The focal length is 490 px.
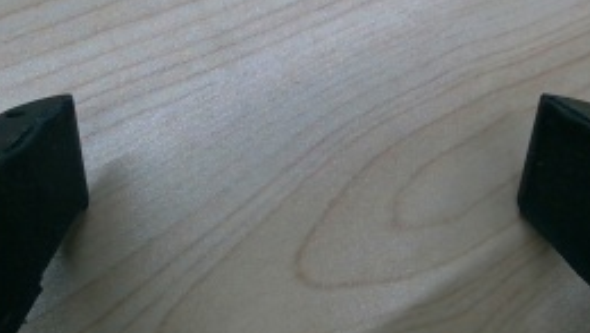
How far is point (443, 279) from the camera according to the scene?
9.5cm

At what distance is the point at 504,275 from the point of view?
96 mm

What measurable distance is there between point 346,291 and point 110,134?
0.057 m

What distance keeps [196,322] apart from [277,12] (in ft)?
0.230

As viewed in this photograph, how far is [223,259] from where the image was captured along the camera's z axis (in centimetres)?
9.4

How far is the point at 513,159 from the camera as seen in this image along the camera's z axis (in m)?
0.105

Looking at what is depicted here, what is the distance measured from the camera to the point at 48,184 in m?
0.075

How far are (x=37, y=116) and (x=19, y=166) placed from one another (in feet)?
0.037

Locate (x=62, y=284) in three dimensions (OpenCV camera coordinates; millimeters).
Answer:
(-43, 22, 91)

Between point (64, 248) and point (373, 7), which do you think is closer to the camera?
point (64, 248)

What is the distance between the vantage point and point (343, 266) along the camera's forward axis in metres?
0.095

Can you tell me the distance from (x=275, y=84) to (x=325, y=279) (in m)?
0.042

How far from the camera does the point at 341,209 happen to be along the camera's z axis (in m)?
0.099

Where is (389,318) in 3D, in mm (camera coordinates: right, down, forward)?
(17, 27, 92)

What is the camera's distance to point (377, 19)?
0.376 feet

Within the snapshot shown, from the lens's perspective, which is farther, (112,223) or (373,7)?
(373,7)

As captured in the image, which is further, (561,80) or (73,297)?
(561,80)

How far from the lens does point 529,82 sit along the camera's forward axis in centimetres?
11.1

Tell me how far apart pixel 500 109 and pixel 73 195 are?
0.289 feet

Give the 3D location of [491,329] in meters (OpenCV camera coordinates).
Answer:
(0.035, 0.029, 0.093)

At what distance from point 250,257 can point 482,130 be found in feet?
0.182
